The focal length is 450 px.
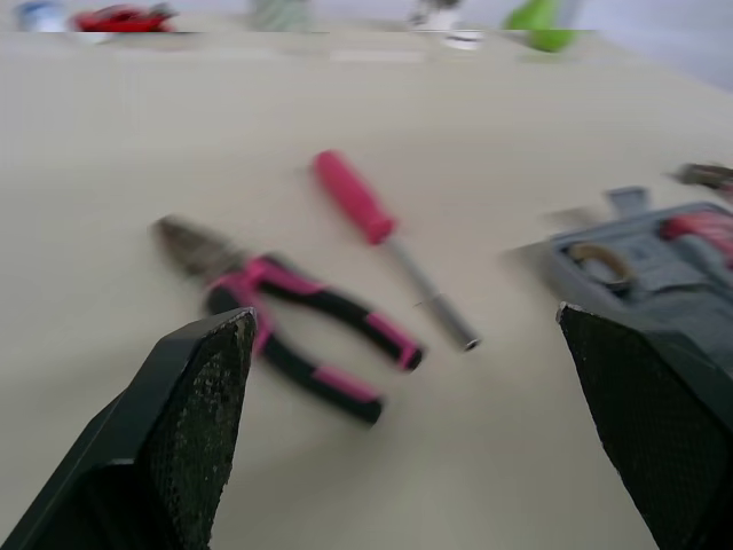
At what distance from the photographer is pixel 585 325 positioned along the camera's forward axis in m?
0.09

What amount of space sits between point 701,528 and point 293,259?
0.18m

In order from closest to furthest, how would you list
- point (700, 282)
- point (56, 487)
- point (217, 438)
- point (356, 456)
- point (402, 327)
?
point (56, 487)
point (217, 438)
point (356, 456)
point (402, 327)
point (700, 282)

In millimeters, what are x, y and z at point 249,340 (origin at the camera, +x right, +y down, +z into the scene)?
(-27, 14, 100)

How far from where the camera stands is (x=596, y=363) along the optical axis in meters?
0.09

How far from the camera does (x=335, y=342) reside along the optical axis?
0.624 feet

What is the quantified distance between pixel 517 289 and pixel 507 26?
757mm

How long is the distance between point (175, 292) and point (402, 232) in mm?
125

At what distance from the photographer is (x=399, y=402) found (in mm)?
172

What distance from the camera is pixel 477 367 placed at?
0.19 m

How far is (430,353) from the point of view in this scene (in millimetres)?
193

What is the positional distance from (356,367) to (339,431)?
0.100ft

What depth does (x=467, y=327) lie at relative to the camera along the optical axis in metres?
0.20

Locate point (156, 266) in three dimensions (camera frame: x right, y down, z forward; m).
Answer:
(-0.095, -0.005, 0.198)

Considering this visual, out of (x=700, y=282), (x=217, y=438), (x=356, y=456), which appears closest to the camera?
(x=217, y=438)

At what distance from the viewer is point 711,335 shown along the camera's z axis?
0.23 meters

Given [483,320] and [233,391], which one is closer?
[233,391]

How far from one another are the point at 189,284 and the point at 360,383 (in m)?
0.09

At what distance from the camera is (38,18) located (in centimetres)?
42.2

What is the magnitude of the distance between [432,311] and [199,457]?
0.15 m

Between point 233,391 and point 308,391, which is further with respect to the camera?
point 308,391

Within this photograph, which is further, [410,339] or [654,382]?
[410,339]

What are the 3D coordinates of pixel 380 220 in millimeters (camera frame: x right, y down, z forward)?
(5, -32, 247)
